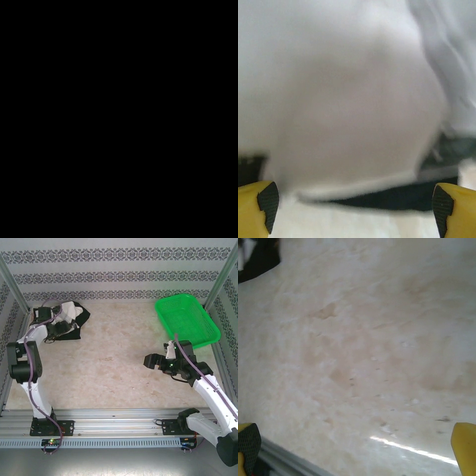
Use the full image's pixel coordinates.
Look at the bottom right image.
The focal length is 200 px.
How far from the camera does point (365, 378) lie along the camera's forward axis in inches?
11.33

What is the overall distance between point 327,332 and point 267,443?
0.996 feet

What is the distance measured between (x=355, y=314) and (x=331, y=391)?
0.134m

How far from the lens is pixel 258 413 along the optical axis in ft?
1.564

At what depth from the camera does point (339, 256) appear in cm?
33.5

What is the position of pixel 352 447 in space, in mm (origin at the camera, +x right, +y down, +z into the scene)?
(-7, 138, 295)

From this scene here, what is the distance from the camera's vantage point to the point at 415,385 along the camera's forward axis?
0.242 metres

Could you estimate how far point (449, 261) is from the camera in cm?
22.6

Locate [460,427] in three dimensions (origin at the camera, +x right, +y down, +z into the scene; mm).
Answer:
(47, 32, 87)

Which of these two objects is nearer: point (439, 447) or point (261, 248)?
point (439, 447)

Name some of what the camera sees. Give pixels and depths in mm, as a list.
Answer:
- bunched black t-shirt [262,258]: 443 mm
- metal rail [280,458]: 410 mm
- beige marbled table [384,337]: 272 mm

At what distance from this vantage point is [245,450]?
8.2 cm

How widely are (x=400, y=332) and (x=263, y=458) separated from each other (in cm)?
43.2

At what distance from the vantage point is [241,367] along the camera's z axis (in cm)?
55.2

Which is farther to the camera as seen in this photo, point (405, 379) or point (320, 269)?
point (320, 269)

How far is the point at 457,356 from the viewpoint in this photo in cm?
21.5

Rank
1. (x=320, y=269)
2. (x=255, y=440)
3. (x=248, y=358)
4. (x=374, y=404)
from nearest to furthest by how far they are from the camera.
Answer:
1. (x=255, y=440)
2. (x=374, y=404)
3. (x=320, y=269)
4. (x=248, y=358)

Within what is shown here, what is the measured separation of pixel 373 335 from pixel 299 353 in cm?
17.4
